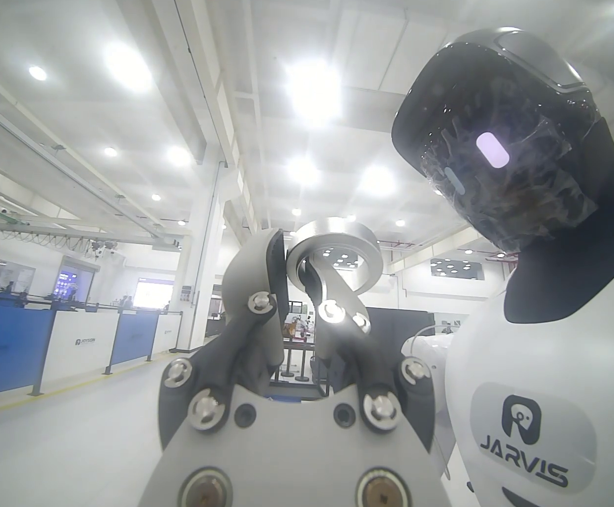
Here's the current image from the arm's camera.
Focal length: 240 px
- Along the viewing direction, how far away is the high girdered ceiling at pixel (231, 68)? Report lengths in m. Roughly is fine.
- About 4.00 metres.
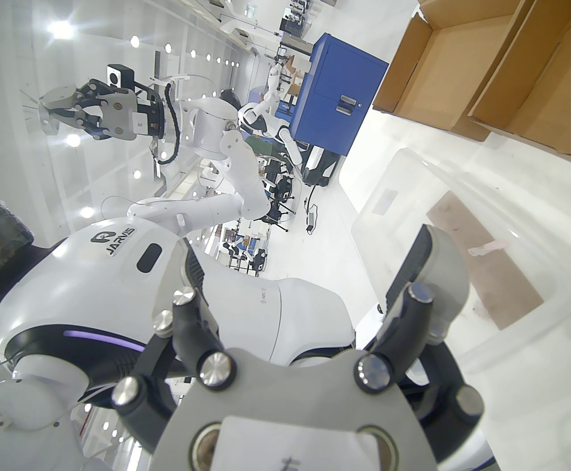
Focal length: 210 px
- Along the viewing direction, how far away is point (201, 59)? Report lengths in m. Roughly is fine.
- About 5.12 metres.
